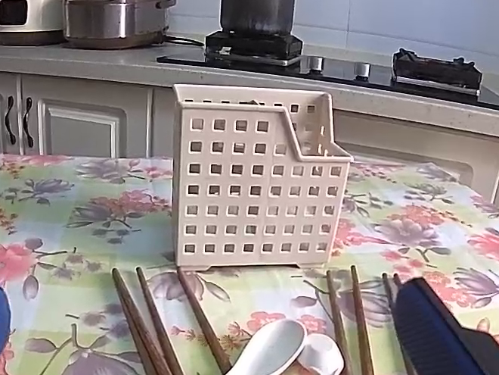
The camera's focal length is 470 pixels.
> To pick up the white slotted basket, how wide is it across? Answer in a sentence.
Edge to edge, the white slotted basket spans 5.8 inches.
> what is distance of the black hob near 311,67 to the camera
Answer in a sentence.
From the viewpoint of this photo, the black hob near 311,67 is 37.7 inches away.
